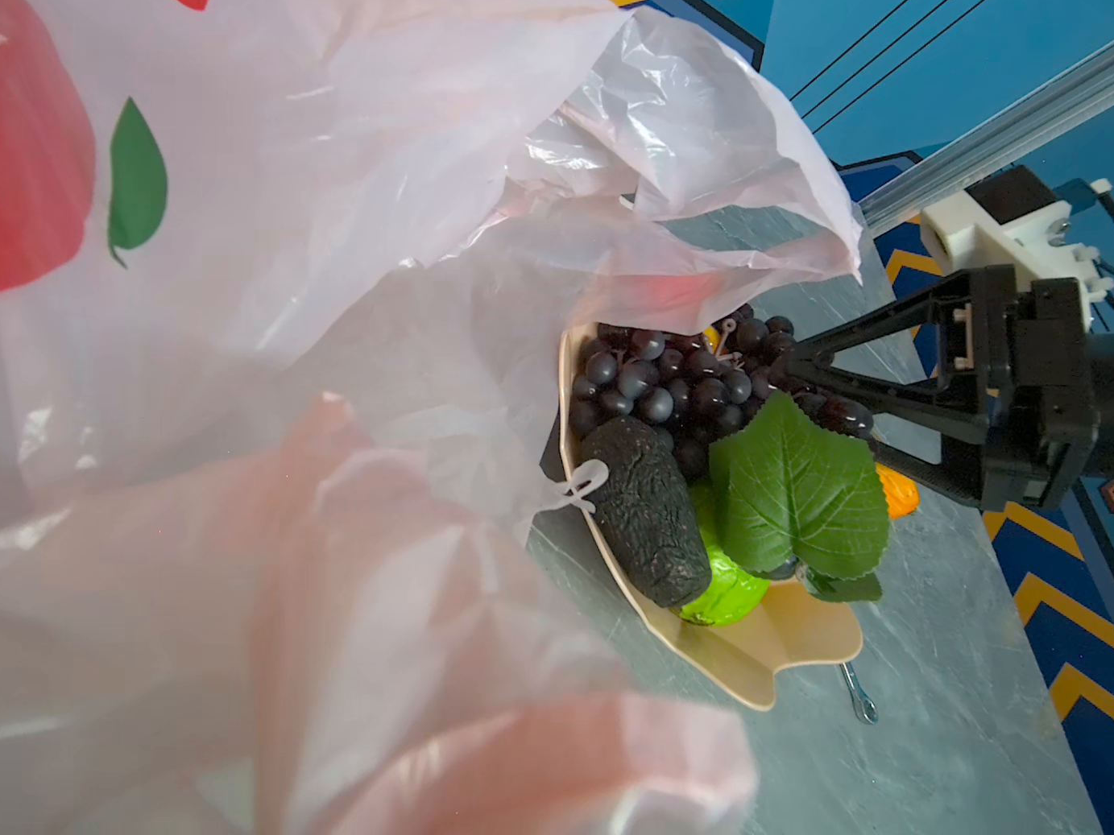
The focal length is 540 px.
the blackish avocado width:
4.5 cm
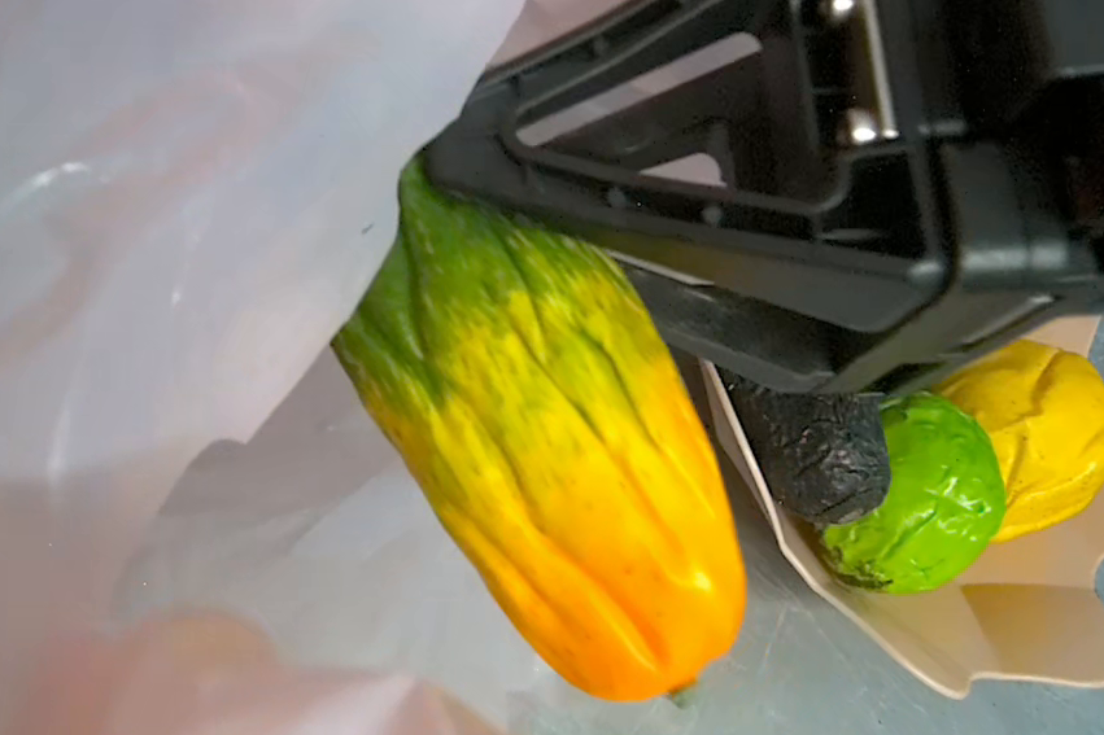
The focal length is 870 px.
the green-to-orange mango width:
4.4 cm
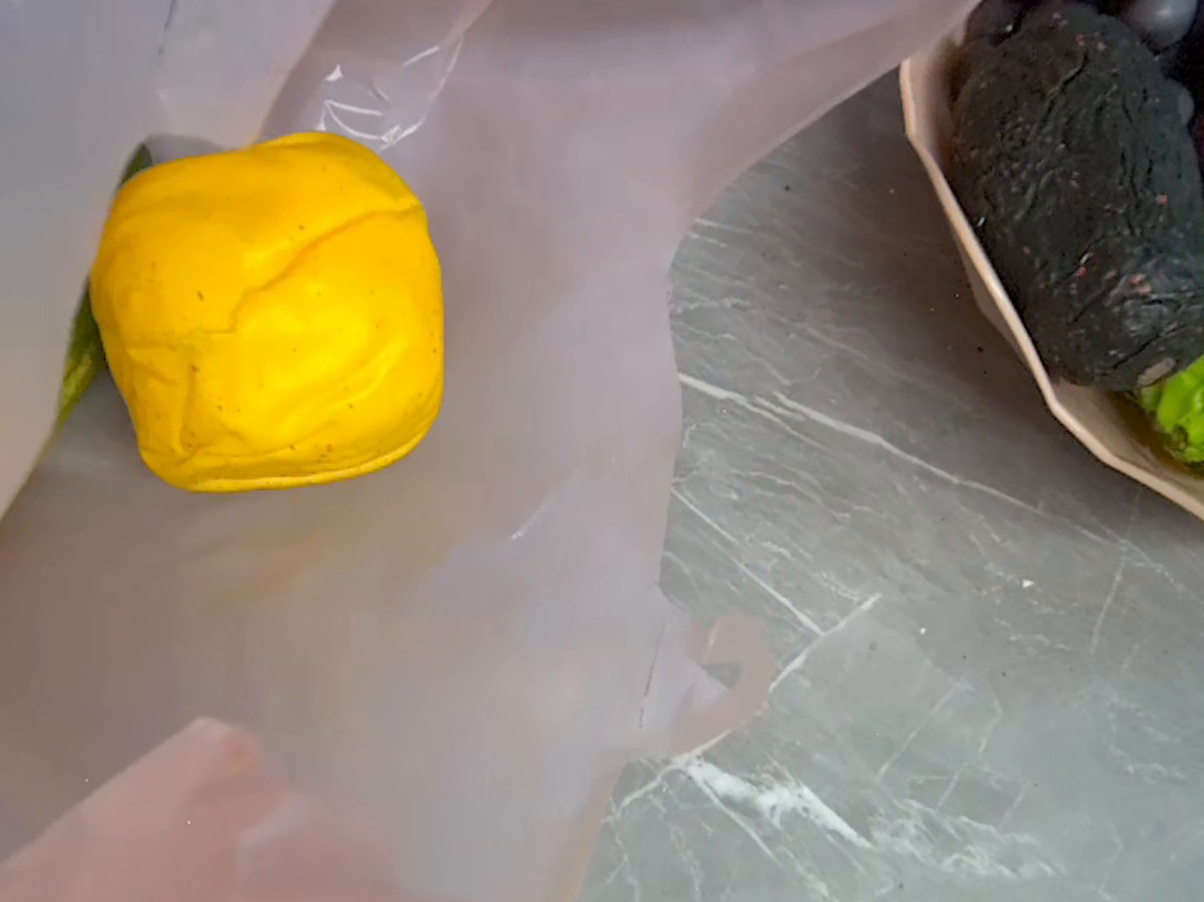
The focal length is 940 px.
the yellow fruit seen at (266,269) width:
7.2 cm
